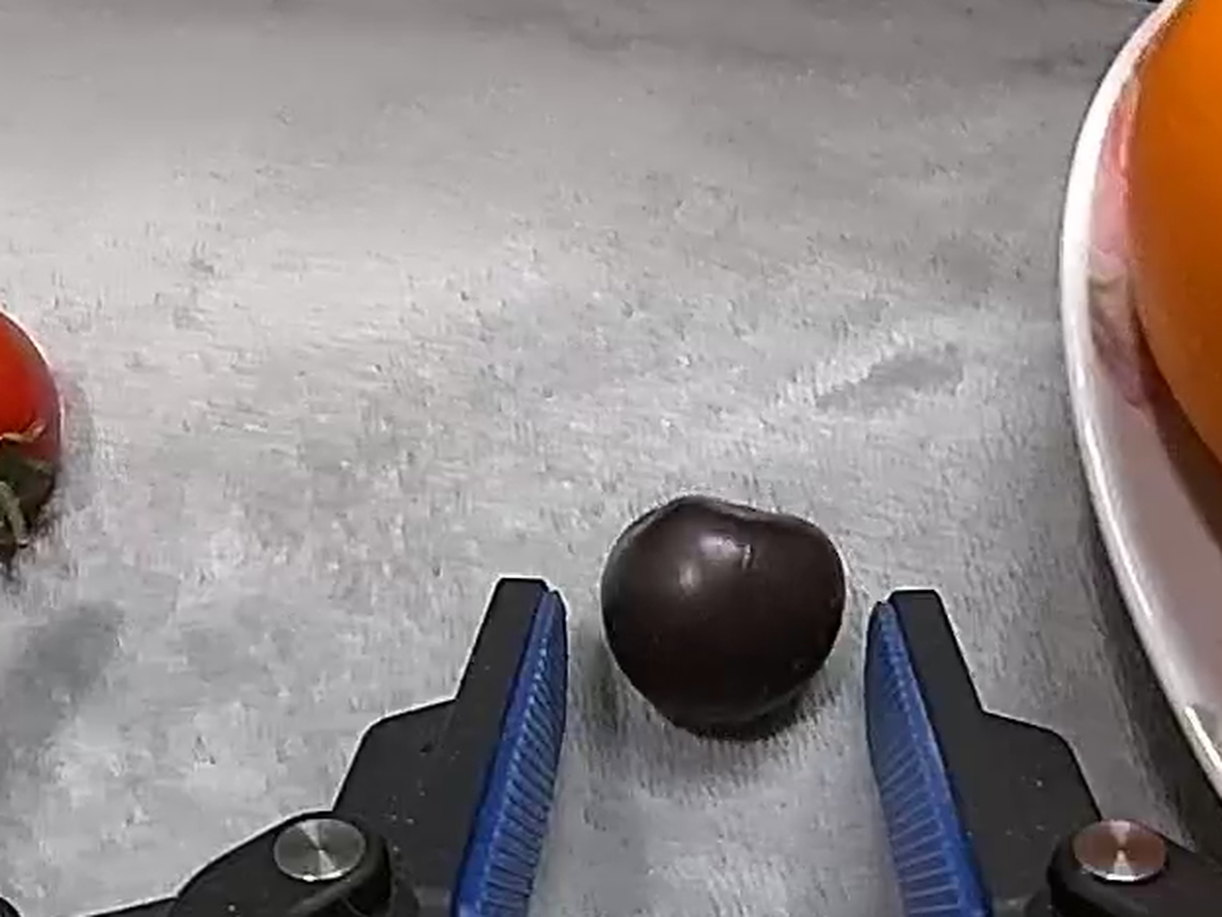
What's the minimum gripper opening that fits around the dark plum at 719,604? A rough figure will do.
24 millimeters
